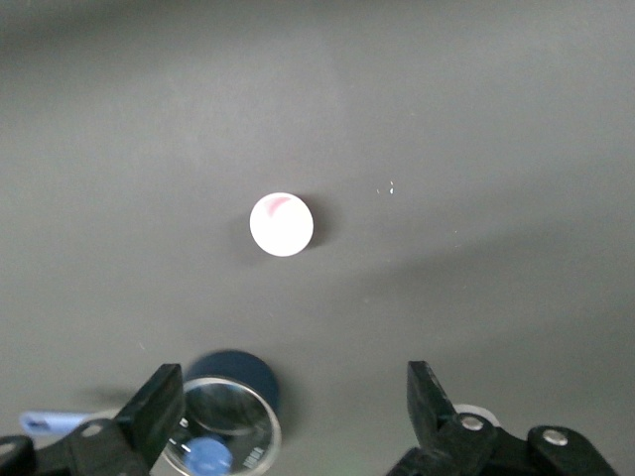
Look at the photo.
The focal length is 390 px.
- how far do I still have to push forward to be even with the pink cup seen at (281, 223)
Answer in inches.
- Around 13.1 inches forward.
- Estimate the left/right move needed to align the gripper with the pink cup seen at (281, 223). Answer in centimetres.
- It comes to 4.0 centimetres left.
